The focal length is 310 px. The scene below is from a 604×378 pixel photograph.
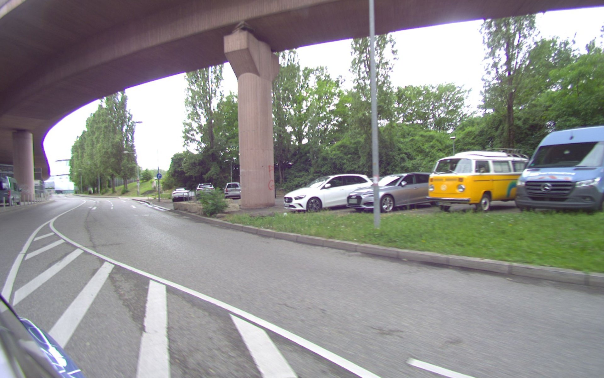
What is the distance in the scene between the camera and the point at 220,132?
4944 cm

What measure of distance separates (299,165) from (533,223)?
32.2 meters

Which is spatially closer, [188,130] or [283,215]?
[283,215]

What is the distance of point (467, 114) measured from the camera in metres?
36.0

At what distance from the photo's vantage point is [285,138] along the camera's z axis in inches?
1544

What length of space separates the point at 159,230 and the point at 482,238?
33.6 feet

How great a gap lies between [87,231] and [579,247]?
13776 mm

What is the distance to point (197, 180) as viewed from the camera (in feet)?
150

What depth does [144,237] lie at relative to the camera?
9.78 meters

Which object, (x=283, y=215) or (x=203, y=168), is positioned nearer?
(x=283, y=215)

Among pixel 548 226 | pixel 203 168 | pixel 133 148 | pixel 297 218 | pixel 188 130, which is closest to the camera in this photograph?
pixel 548 226

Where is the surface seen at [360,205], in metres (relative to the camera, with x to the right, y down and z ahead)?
(2.41, 0.66, 11.96)

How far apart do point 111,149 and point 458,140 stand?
6657 centimetres

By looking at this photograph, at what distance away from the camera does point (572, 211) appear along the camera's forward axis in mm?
7812

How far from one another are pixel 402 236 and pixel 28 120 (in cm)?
4468

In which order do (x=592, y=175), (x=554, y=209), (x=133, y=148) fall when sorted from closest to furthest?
(x=592, y=175)
(x=554, y=209)
(x=133, y=148)

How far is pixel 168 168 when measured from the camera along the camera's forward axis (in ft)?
155

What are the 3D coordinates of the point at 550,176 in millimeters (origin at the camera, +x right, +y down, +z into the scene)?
(6784, -298, 8429)

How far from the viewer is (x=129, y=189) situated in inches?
2846

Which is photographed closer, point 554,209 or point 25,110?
point 554,209

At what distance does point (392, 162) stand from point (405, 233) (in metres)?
23.7

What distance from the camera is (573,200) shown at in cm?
801

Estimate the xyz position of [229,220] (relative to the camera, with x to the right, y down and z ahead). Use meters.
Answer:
(-2.82, 1.30, 13.07)
